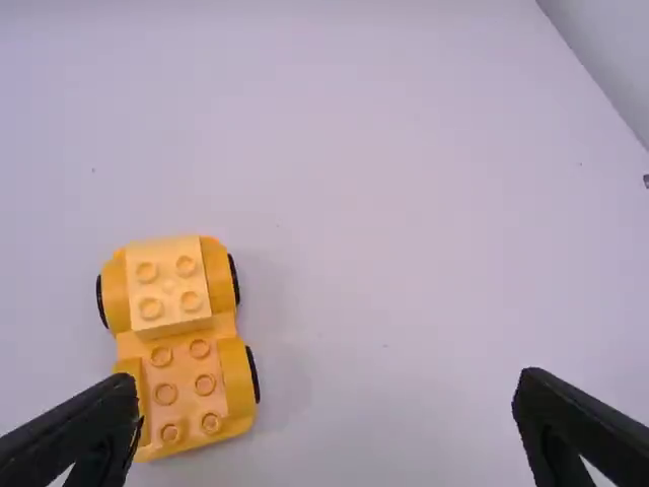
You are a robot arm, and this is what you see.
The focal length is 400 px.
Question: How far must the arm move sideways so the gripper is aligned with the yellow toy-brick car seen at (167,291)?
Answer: 0.07 meters to the left

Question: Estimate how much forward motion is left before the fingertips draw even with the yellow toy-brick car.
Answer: approx. 0.07 meters

